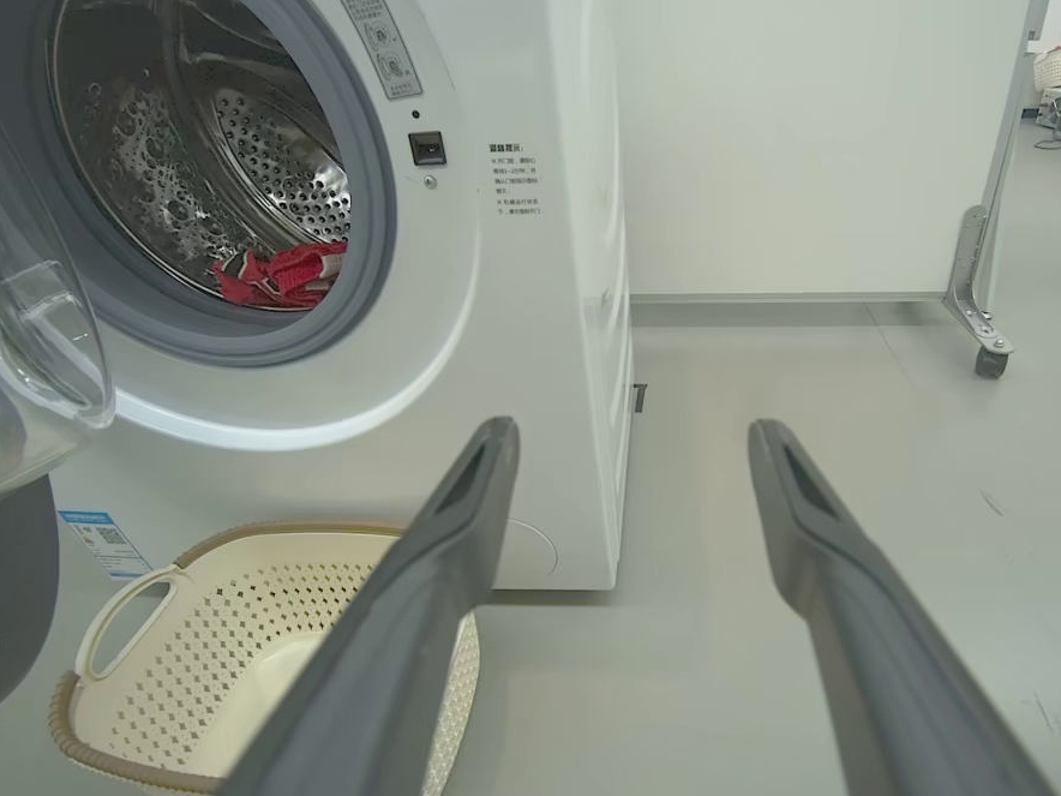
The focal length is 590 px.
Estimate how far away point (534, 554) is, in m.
0.584
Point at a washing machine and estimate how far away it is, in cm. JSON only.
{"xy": [261, 103], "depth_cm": 73.3}
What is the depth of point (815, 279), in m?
1.103
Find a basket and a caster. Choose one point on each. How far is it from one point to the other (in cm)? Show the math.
Basket: pixel (160, 716), depth ≈ 48.4 cm
Caster: pixel (991, 359), depth ≈ 97.0 cm
Offset in the image plane ≈ 108.0 cm
Depth offset = 97.0 - 48.4 = 48.6 cm
Distance = √(offset in the image plane² + depth offset²) = √(108.0² + 48.6²) = 118.4 cm
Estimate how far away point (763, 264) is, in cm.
109.2
